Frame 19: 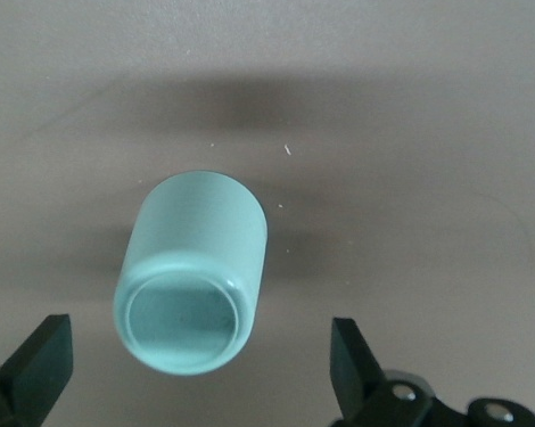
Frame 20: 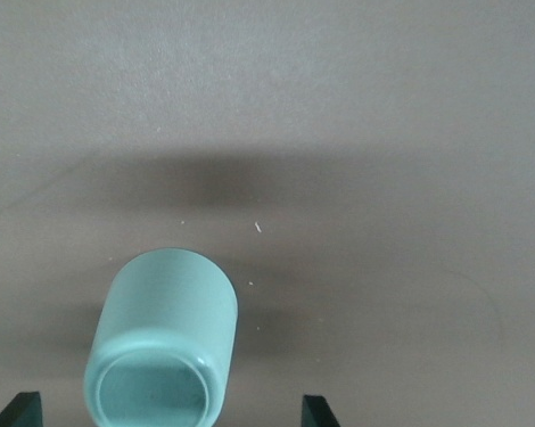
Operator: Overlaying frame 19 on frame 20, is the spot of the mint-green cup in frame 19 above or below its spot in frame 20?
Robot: Above
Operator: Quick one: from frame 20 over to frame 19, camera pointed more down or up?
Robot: Down
